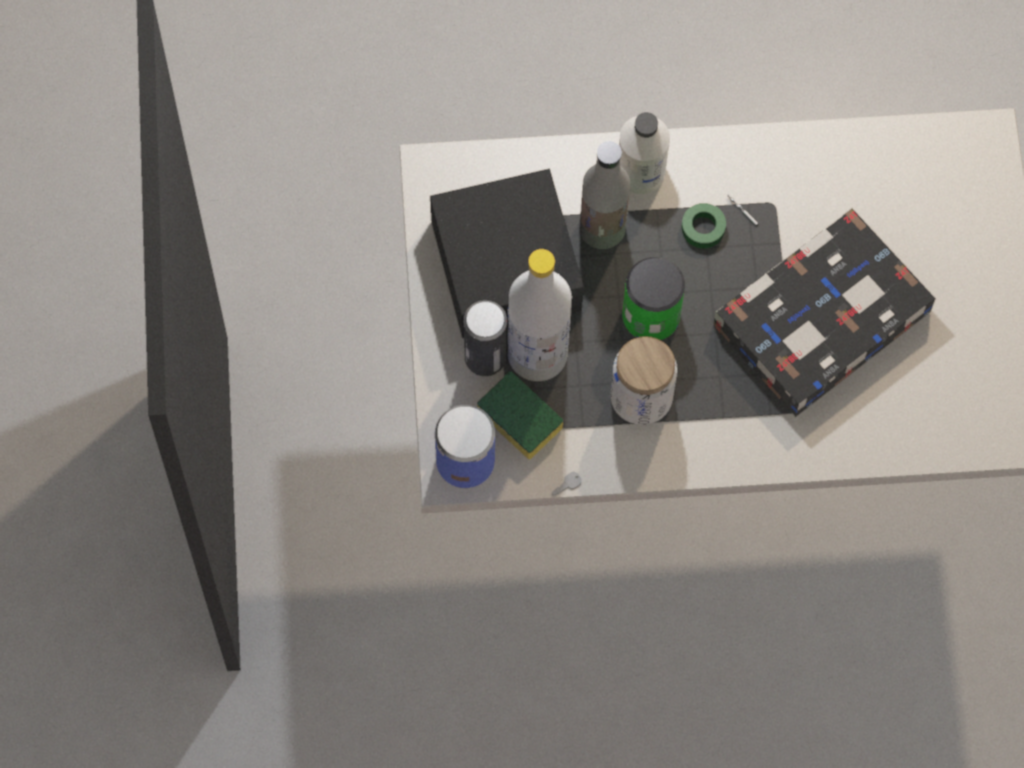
Prompt: Guess how far the spot at pixel column 834, row 145 is from the lens. Use feet.
Response: about 13.0 ft

Prompt: Calculate the distance from the bottle @ column 644, row 152 to the sponge @ column 520, row 415. Use feet.
Response: about 1.2 ft

Prompt: In terms of distance to the camera, which is greater: the bottle @ column 644, row 152 or the spot at pixel column 539, row 631?
Response: the spot at pixel column 539, row 631

Prompt: I want to know how far the can @ column 653, row 298 is from the camera. Use feet.
Response: about 12.3 ft

